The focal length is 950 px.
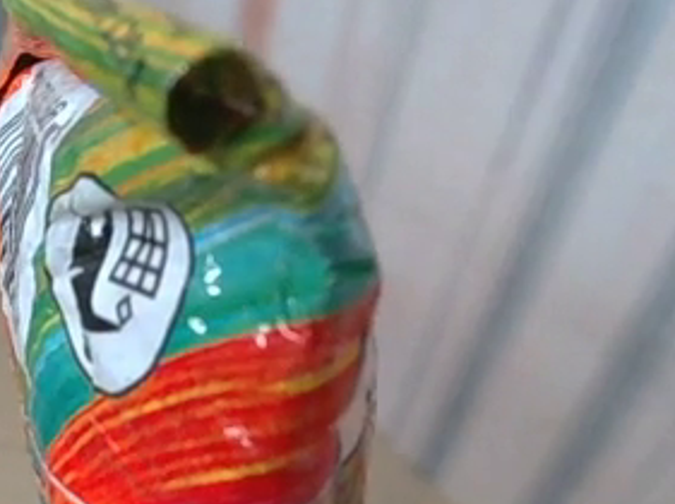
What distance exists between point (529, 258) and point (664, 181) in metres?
0.095

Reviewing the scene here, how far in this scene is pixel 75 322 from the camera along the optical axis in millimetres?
67

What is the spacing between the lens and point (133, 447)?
63mm

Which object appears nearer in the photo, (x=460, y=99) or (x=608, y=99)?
(x=608, y=99)

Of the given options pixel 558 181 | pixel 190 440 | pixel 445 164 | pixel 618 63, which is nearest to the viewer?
pixel 190 440

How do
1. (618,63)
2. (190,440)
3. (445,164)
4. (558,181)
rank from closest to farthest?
1. (190,440)
2. (618,63)
3. (558,181)
4. (445,164)

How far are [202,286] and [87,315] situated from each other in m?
0.010

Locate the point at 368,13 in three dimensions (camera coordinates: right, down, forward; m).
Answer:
(0.017, -0.147, 0.621)

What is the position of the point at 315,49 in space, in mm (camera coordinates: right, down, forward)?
(-17, -135, 663)

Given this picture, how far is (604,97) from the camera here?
20.41 inches

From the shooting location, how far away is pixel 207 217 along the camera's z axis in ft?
0.209

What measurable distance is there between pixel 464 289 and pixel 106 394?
22.11 inches

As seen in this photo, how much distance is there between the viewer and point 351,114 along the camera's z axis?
25.67 inches

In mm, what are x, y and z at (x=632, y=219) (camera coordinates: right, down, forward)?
(151, -15, 523)

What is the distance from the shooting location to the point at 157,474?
0.062 meters

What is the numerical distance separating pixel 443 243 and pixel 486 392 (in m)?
0.100

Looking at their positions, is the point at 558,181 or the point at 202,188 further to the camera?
the point at 558,181

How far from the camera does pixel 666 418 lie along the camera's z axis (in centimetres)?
53.5

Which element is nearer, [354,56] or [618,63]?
[618,63]

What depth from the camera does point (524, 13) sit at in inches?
21.30

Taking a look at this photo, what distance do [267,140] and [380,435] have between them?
0.662 m

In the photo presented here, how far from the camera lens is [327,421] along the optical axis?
62mm
